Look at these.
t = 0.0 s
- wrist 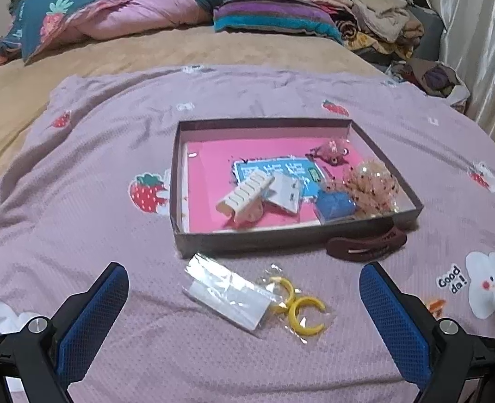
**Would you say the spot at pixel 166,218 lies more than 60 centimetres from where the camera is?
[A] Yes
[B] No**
B

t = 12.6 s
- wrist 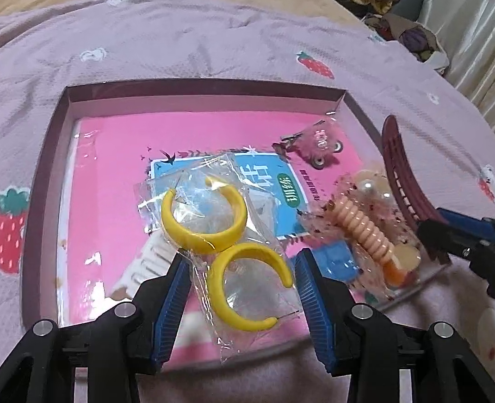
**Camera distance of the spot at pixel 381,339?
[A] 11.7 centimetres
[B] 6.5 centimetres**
B

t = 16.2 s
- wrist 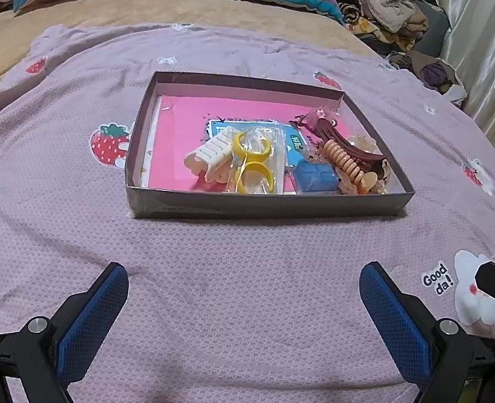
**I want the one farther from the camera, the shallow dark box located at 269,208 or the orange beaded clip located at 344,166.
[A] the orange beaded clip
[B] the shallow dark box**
A

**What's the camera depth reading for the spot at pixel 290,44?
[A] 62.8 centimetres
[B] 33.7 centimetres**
A

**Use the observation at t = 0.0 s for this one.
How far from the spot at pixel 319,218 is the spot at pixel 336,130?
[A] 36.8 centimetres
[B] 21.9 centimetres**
B

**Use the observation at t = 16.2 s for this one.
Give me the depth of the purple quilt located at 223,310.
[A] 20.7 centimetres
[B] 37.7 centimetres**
A

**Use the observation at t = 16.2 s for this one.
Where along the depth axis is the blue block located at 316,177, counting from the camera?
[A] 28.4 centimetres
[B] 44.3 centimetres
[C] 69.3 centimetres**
A

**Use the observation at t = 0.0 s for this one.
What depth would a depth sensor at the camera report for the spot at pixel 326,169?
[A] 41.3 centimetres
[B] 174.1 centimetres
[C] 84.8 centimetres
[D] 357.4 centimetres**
A

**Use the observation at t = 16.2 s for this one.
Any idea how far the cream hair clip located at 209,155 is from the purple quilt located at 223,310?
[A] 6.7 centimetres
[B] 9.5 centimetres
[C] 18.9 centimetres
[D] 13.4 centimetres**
D

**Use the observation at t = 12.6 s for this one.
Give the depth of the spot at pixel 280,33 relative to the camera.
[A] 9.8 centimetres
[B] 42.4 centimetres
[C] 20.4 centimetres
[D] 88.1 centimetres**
B

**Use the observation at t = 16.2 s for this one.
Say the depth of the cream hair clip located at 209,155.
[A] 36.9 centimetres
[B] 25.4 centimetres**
B

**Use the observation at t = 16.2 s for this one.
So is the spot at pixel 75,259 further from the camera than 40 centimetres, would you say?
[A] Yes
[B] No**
B

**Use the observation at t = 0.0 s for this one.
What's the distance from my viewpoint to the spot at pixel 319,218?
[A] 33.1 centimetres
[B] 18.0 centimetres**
A

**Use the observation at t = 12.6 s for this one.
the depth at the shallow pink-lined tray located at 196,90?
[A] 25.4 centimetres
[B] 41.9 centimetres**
A

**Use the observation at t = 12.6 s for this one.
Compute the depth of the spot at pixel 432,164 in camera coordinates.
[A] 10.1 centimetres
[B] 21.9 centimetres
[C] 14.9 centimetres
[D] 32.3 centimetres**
D

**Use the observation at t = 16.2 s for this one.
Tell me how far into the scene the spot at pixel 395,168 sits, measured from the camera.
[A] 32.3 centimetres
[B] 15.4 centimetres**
A

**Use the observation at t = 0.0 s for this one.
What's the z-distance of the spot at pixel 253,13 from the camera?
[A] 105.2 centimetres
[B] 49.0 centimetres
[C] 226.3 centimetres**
A

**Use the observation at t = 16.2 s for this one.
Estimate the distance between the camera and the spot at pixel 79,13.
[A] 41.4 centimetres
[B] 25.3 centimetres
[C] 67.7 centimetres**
C

